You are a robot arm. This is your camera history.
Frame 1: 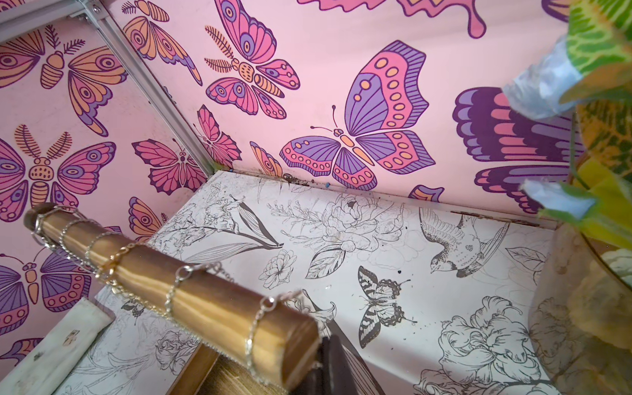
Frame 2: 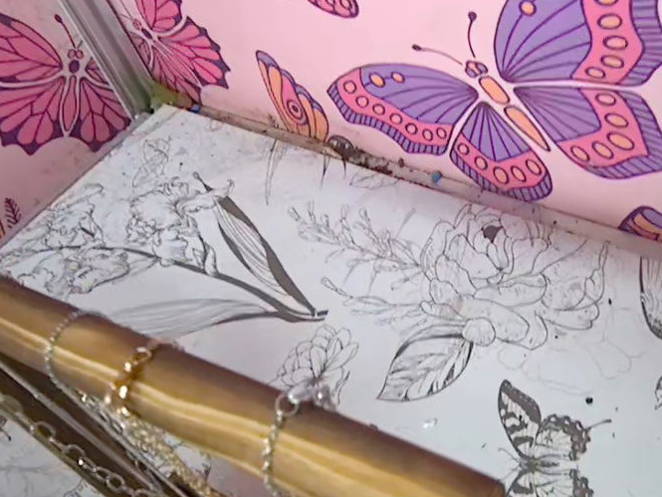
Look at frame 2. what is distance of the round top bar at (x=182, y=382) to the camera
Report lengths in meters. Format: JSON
{"result_m": 0.171}
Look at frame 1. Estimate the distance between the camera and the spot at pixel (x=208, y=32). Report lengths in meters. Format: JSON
{"result_m": 0.428}
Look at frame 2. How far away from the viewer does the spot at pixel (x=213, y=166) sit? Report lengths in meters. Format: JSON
{"result_m": 0.656}
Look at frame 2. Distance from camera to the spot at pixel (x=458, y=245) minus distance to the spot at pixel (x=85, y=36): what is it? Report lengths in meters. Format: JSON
{"result_m": -0.257}
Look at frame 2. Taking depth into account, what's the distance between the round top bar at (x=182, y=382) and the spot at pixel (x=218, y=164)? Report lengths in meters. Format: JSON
{"result_m": 0.498}
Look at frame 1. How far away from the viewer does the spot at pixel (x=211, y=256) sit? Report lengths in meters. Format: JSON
{"result_m": 0.473}
